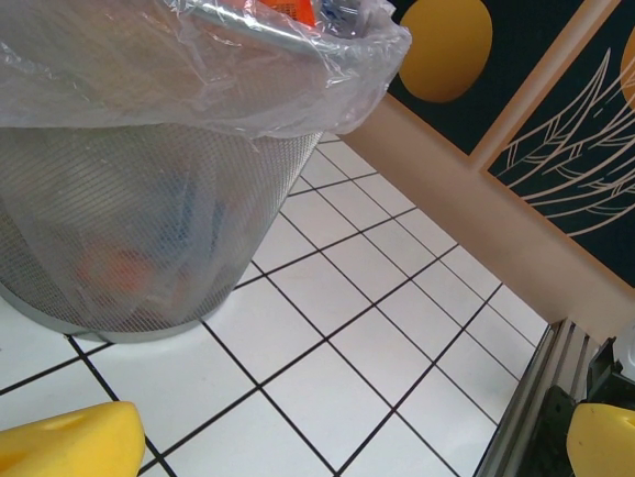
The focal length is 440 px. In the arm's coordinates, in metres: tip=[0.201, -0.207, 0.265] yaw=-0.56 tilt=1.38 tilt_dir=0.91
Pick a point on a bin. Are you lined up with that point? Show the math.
Bin: pixel (133, 219)
Where the gripper would land if it went straight down: below the image
Error right in the image ≈ -0.094 m
Error up in the image ≈ 0.170 m
Image right, in the arm's axes = (cos(yaw), sin(yaw)) = (cos(-0.56), sin(-0.56)) = (0.847, -0.531)
Image up, in the arm's axes = (-sin(yaw), cos(yaw)) = (0.531, 0.847)
Move = error right × image right + error up × image up = -0.094 × (0.847, -0.531) + 0.170 × (0.531, 0.847) = (0.011, 0.194) m
Goal = tip + move = (0.201, -0.207) + (0.011, 0.194) = (0.212, -0.013) m
Length of the move = √(0.011² + 0.194²) = 0.194 m
Lined up (within 0.02 m)? 0.194 ≥ 0.02, so no
